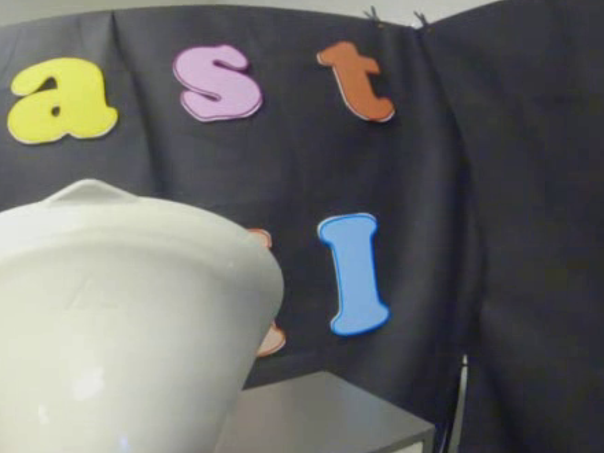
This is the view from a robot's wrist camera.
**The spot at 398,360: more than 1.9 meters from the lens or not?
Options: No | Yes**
No

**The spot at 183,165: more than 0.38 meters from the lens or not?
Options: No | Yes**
Yes

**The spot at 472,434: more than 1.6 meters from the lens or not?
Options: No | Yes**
No

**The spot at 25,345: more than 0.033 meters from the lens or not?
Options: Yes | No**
Yes

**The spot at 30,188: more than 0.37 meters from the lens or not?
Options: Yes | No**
Yes

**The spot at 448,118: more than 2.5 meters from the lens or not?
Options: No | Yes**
No

